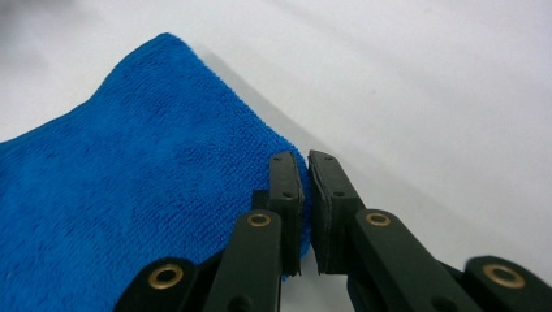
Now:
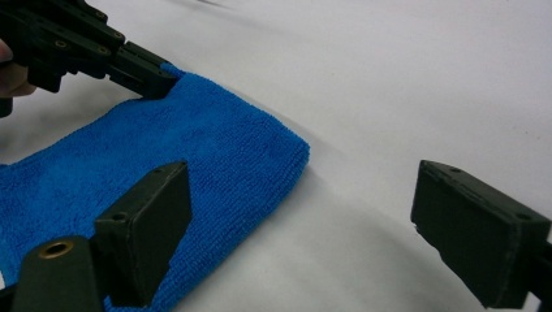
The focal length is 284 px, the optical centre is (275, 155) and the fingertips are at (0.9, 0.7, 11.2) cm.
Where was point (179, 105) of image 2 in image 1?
[175, 103]
